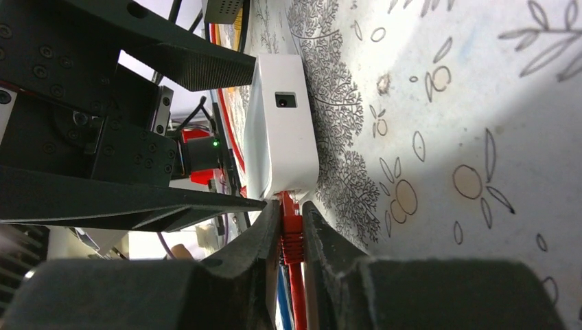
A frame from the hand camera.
Q: Estimate depth: the point at <355, 121>. Roughly is fine.
A: Around 5 inches.
Q: Give the depth of the point at <420, 234> relative to the camera. Roughly is fine.
A: It's roughly 4 inches from the lens.
Q: Nearer to camera: the point at <341, 200>, or the point at <493, 127>?
A: The point at <493, 127> is the nearer one.
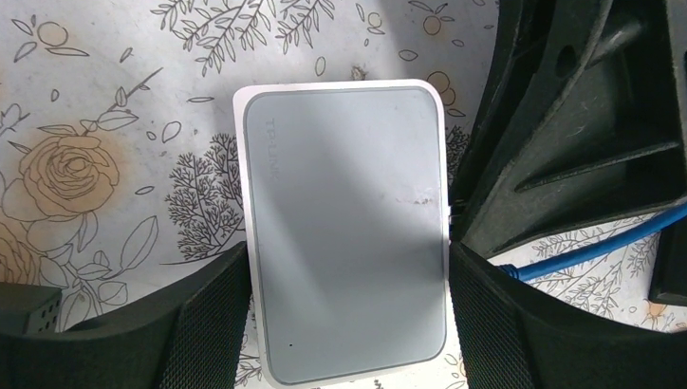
Q: Estimate depth: the point at <211, 126>. Roughly is fine.
A: Around 6 inches.
Q: Give the depth of the point at <4, 48> relative to the camera. Roughly is fine.
A: It's roughly 5 inches from the lens.
Q: Nearer to camera: the point at <155, 301>, or the point at <65, 255>?
A: The point at <155, 301> is the nearer one.
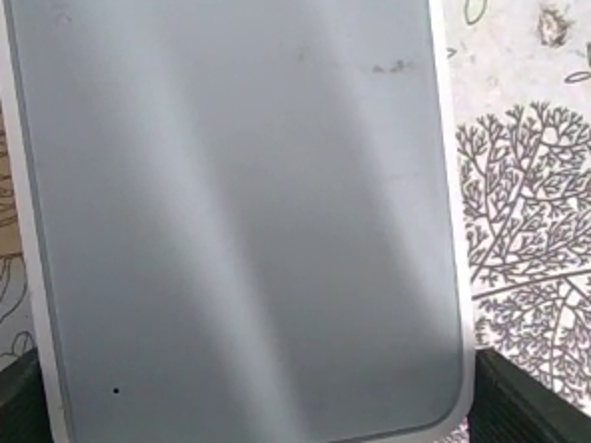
Q: Estimate depth: the point at <406, 314>. Roughly is fine.
A: Around 5 inches.
Q: Give the depth of the point at <18, 64> relative to the camera. Roughly is fine.
A: It's roughly 5 inches from the lens.
